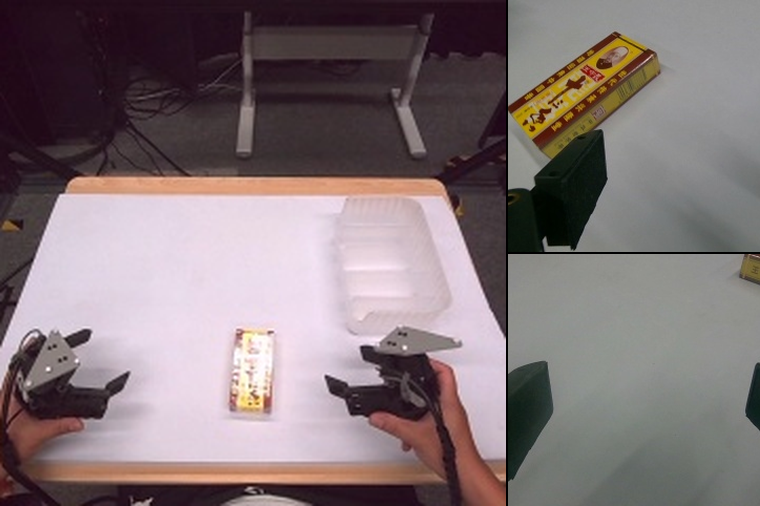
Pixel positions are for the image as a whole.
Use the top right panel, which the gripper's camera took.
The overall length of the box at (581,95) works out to 12 centimetres.
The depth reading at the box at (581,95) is 18 centimetres.
